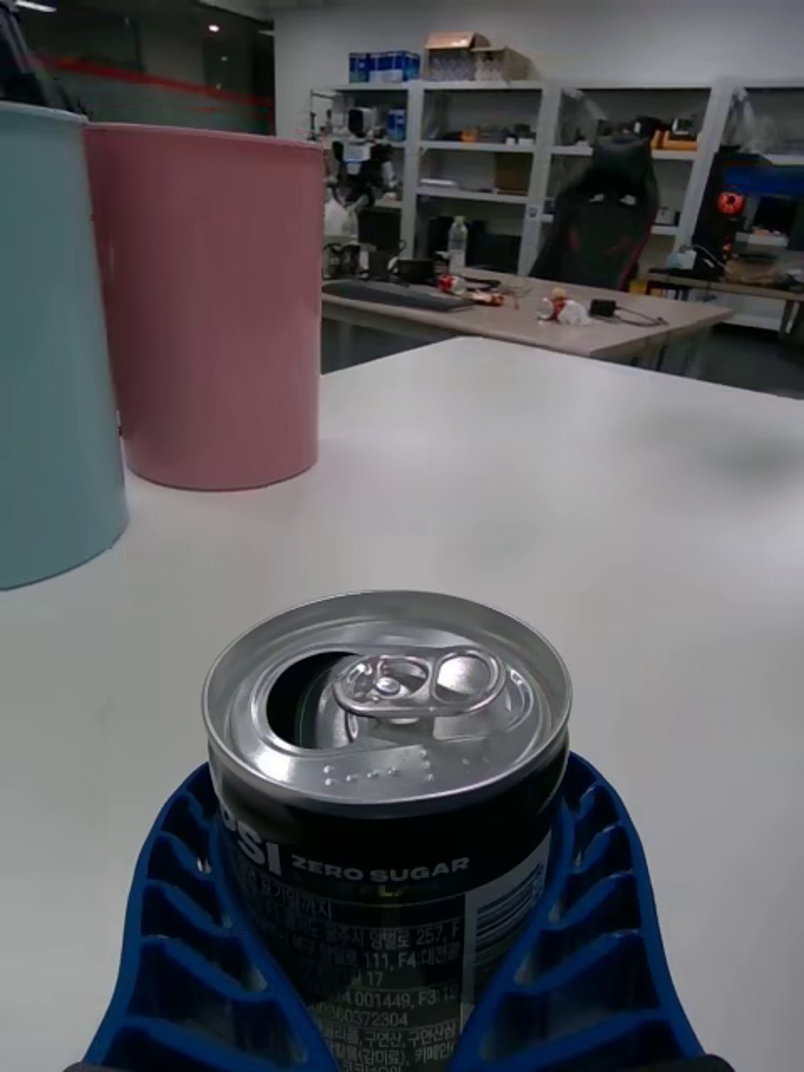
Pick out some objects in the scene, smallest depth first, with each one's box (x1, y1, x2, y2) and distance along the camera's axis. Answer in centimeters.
1. light blue cylindrical bin: [0, 102, 127, 588], 35.4 cm
2. pink cylindrical bin: [87, 124, 323, 491], 38.9 cm
3. wooden desk: [323, 270, 732, 365], 169.5 cm
4. black keyboard: [323, 280, 474, 313], 184.8 cm
5. clear plastic bottle: [447, 216, 469, 275], 239.2 cm
6. black office chair: [531, 132, 658, 290], 286.3 cm
7. metal shelf: [737, 233, 789, 248], 341.6 cm
8. metal shelf: [422, 80, 544, 92], 608.2 cm
9. metal shelf: [551, 144, 697, 162], 608.5 cm
10. cardboard box: [472, 47, 533, 84], 613.3 cm
11. cardboard box: [424, 32, 489, 82], 634.6 cm
12. cardboard box: [496, 152, 533, 194], 650.4 cm
13. metal shelf: [417, 186, 528, 206], 687.5 cm
14. metal shelf: [368, 198, 402, 211], 719.4 cm

